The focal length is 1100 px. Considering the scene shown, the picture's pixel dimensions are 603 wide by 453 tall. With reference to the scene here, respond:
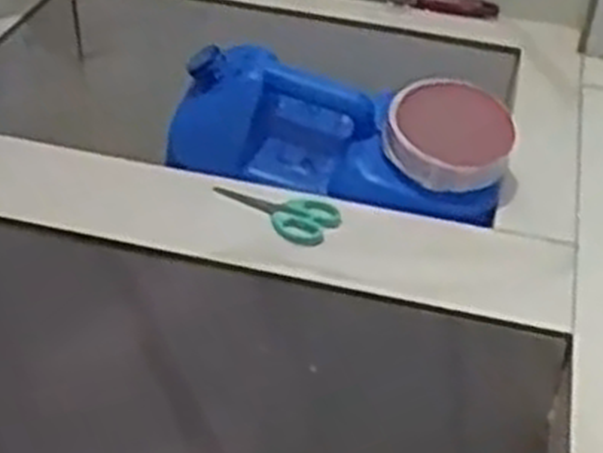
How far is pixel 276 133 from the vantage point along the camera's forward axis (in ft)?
3.423

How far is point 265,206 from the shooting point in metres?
0.983

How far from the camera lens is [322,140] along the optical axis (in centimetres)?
104.9

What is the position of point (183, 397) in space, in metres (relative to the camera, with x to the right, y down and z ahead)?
(-0.117, 0.169, 1.082)

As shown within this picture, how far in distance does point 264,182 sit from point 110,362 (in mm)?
231

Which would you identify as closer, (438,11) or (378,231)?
(378,231)

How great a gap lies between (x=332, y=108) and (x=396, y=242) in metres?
0.153

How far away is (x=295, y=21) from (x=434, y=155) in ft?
1.126

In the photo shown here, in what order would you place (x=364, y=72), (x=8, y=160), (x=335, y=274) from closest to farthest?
1. (x=335, y=274)
2. (x=8, y=160)
3. (x=364, y=72)

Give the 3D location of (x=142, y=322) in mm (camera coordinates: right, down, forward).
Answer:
(-148, 89, 1012)

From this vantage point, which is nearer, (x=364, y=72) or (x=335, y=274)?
(x=335, y=274)

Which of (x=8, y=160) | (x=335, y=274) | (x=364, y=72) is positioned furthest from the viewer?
(x=364, y=72)

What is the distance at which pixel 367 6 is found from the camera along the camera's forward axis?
128.4 centimetres

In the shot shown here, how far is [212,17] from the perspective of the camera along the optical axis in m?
1.326

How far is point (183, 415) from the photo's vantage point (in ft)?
3.602

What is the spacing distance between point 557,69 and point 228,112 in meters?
0.457

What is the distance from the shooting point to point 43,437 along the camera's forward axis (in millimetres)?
1130

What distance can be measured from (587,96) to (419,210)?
15.17 inches

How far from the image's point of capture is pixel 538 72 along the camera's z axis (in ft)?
4.269

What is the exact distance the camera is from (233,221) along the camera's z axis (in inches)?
37.88

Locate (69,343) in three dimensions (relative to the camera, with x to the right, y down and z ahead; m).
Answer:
(-0.223, 0.112, 1.041)

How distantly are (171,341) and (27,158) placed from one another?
0.220 meters

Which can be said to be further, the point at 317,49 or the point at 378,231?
the point at 317,49
